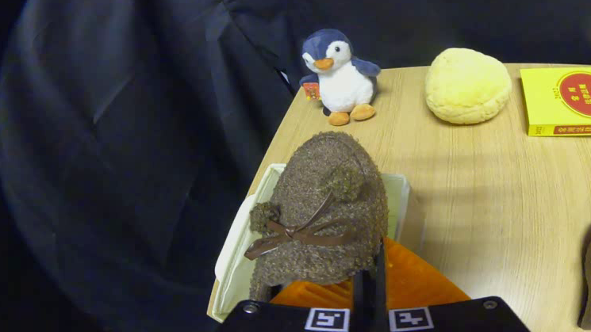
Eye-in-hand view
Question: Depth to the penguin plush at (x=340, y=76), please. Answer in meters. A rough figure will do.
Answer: 0.49

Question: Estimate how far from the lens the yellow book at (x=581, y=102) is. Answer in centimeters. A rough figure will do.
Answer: 23

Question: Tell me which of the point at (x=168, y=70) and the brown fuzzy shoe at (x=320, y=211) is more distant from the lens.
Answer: point at (x=168, y=70)

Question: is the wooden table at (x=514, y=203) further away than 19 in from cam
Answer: no

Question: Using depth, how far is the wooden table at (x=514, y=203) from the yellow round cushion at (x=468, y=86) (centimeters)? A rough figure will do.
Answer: 24

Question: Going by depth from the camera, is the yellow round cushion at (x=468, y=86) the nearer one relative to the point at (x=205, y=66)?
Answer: yes

